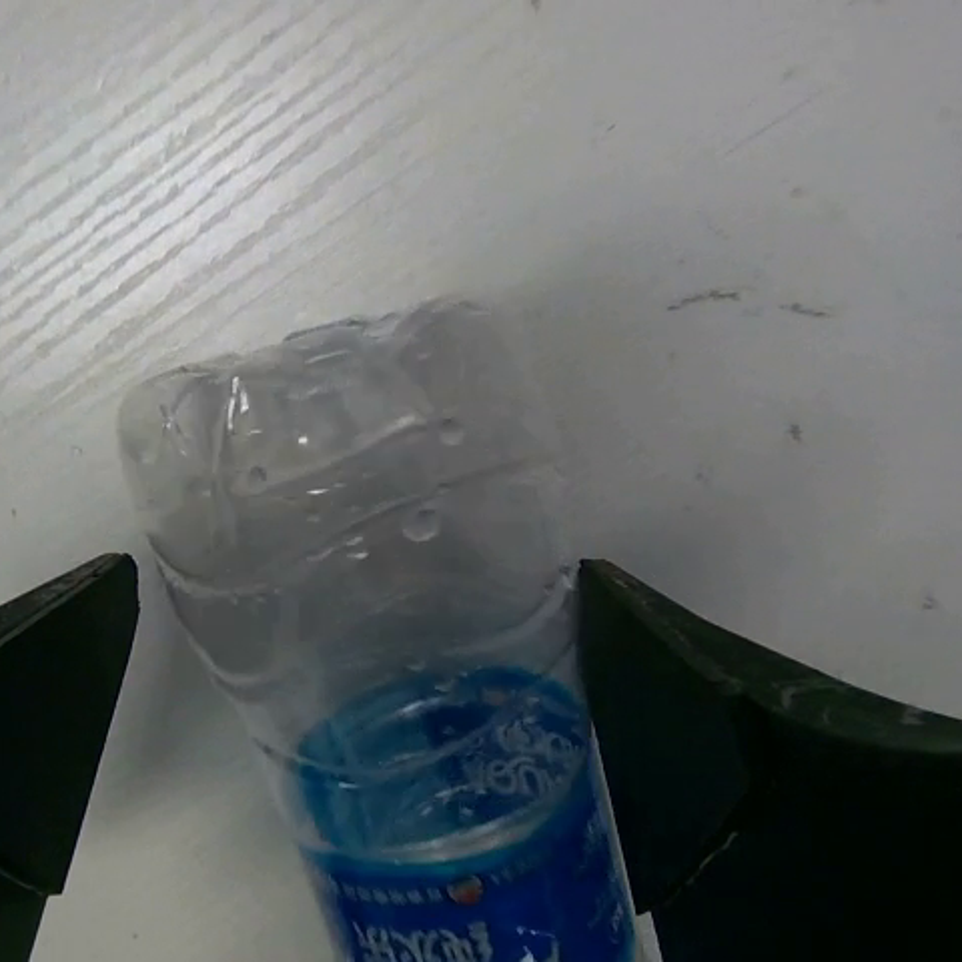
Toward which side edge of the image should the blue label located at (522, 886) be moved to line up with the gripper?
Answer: Left
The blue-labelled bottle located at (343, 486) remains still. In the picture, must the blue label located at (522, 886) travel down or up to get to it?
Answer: Up
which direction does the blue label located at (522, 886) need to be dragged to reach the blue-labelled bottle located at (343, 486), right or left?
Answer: Left
